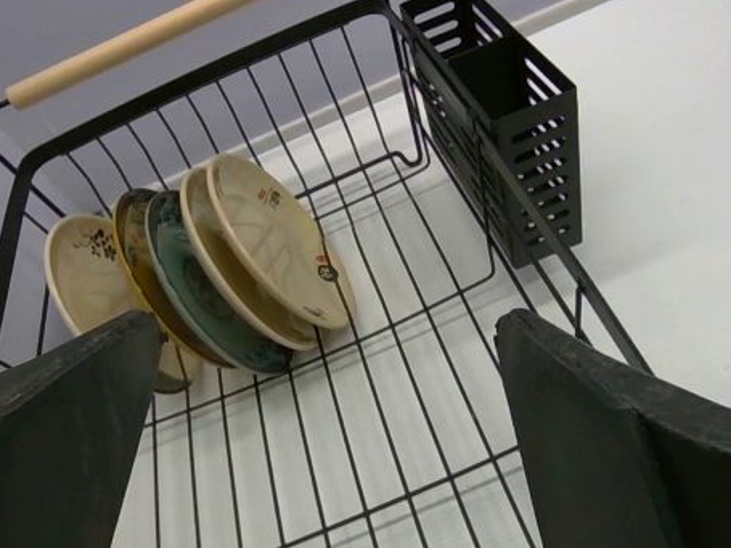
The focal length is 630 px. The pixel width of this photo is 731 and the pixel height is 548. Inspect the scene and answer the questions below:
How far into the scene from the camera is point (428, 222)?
0.510m

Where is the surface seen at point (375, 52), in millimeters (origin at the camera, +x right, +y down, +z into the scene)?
(10, -232, 650)

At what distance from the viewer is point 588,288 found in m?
0.262

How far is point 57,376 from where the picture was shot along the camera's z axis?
0.327ft

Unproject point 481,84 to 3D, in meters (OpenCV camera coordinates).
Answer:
(0.070, -0.115, 0.379)

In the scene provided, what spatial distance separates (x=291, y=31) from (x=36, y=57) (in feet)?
0.889

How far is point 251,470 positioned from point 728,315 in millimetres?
318

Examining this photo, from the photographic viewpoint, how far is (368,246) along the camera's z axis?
514mm

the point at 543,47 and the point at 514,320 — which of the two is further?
the point at 543,47

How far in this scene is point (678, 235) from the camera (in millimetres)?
432

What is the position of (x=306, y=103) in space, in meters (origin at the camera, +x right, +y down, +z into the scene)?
(-0.064, -0.183, 0.669)

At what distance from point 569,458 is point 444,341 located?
0.336m

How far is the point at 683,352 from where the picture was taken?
1.256ft

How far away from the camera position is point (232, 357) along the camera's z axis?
37.9 centimetres

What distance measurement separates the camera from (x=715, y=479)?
62 mm

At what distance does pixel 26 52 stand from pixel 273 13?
0.760 feet

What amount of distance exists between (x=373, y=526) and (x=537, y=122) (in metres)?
0.247

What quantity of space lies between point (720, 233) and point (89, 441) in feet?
1.401

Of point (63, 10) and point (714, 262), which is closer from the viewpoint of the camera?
point (714, 262)

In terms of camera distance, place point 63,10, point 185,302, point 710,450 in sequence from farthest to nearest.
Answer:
1. point 63,10
2. point 185,302
3. point 710,450

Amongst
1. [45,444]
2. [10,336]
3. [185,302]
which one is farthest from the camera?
[10,336]

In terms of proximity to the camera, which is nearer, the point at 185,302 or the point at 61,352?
the point at 61,352

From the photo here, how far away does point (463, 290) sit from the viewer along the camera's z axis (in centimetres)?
45.4
